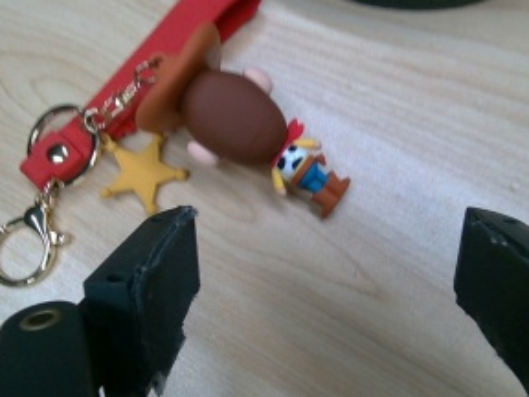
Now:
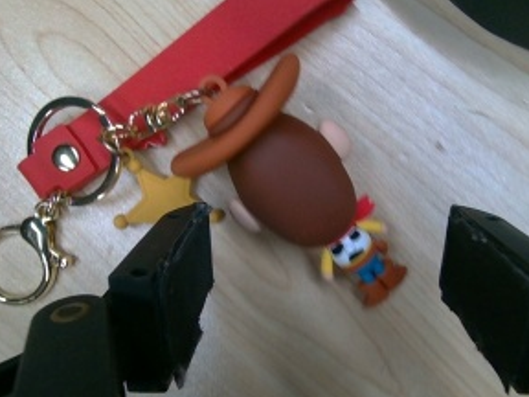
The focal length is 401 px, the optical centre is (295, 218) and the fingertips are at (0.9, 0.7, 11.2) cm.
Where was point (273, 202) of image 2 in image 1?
[216, 123]
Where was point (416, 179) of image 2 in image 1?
[339, 113]
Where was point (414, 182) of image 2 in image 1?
[338, 116]
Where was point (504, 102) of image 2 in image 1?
[391, 47]
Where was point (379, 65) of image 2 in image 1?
[291, 45]
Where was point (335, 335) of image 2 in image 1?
[304, 252]
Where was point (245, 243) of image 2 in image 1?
[211, 191]
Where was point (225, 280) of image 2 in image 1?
[199, 226]
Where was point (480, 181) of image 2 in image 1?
[391, 103]
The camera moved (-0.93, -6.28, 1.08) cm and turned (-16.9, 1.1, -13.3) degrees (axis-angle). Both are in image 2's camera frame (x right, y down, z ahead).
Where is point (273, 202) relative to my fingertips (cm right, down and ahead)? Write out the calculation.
In image 1: (216, 123)
Lens distortion: small
With the camera's turn undone = (216, 123) rotated by (16.9, -1.1, 13.3) degrees = (239, -35)
Parallax in y = -35 - 202 = -237 px
Pixels from centre = -35 - 218 = -253 px
Depth = (focal length * move down - pixels from centre * move ahead) / parallax = (401 * (-6.28) - (-253) * 1.08) / (-237) = (-2518.28 - (-273.24)) / (-237) = -2245.04 / (-237) = 9.5 cm
Right of the camera = (x - centre x) * depth / focal length = (273 - 295) * 9.5 / 401 = -0.5 cm
Down from the camera = (y - centre y) * depth / focal length = (202 - 218) * 9.5 / 401 = -0.4 cm
From the fingertips = (right, down, depth) - fingertips = (-0.5, -0.4, 9.5) - (0.9, 0.7, 11.2) = (-1.4, -1.1, -1.7) cm
Between the fingers? maybe
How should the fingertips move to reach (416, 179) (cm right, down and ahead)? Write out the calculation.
In image 1: (339, 113)
Lens distortion: small
With the camera's turn undone = (339, 113) rotated by (16.9, -1.1, 13.3) degrees = (377, -12)
Parallax in y = -12 - 179 = -191 px
Pixels from centre = -12 - 218 = -230 px
Depth = (focal length * move down - pixels from centre * move ahead) / parallax = (401 * (-6.28) - (-230) * 1.08) / (-191) = (-2518.28 - (-248.4)) / (-191) = -2269.88 / (-191) = 11.9 cm
Right of the camera = (x - centre x) * depth / focal length = (416 - 295) * 11.9 / 401 = 3.6 cm
Down from the camera = (y - centre y) * depth / focal length = (179 - 218) * 11.9 / 401 = -1.2 cm
From the fingertips = (right, down, depth) - fingertips = (3.6, -1.2, 11.9) - (0.9, 0.7, 11.2) = (2.7, -1.9, 0.7) cm
Between the fingers? maybe
